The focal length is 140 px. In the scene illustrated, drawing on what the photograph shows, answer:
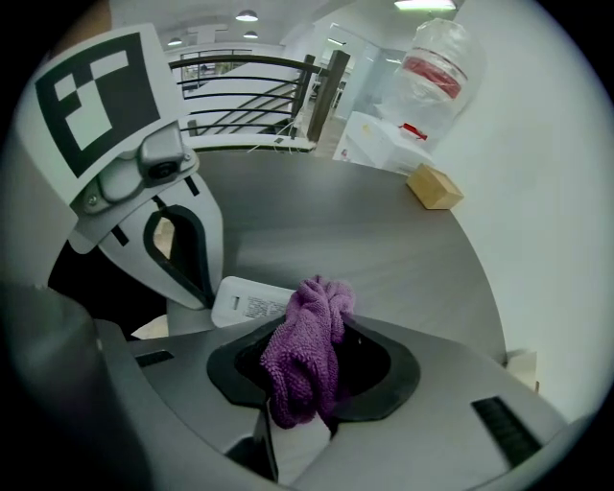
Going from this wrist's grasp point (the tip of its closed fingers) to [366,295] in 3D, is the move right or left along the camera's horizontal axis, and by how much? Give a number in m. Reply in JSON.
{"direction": "right", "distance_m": 0.078}

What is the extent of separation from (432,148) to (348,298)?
26.97 inches

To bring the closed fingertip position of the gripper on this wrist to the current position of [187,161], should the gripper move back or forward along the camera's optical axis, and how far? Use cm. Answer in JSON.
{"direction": "back", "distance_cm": 3.2}

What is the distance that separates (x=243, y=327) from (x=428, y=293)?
0.931 feet

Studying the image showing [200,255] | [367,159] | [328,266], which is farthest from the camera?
[367,159]

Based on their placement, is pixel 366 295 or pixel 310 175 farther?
pixel 310 175

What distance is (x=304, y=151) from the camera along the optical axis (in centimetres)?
172.0

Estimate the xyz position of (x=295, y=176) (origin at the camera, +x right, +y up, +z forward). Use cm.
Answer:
(-3.2, 12.4, 25.4)

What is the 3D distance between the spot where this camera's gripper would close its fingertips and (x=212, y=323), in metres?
0.098

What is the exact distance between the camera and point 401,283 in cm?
20.3

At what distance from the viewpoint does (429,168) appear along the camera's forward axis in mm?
330

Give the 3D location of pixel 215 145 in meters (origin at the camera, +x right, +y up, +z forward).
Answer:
(-1.147, 1.151, 1.313)

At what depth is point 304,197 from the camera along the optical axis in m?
0.233

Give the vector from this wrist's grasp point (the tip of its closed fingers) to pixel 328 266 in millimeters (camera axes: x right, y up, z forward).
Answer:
(27, 23, 78)

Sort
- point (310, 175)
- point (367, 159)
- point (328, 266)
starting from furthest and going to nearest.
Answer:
point (367, 159)
point (310, 175)
point (328, 266)

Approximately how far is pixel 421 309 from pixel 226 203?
1.121 feet

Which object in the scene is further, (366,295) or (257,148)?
(257,148)

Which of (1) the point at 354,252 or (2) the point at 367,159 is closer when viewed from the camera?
(1) the point at 354,252

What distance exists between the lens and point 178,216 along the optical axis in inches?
3.40

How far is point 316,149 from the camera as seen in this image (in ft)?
6.263

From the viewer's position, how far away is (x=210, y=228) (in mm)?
109

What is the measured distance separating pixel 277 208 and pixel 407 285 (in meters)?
0.236

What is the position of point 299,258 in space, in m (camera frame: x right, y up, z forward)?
(-0.016, -0.019, 0.178)

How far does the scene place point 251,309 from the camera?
12.0 cm

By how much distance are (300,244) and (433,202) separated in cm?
40.2

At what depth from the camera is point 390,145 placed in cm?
35.5

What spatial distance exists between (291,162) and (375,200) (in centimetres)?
19.5
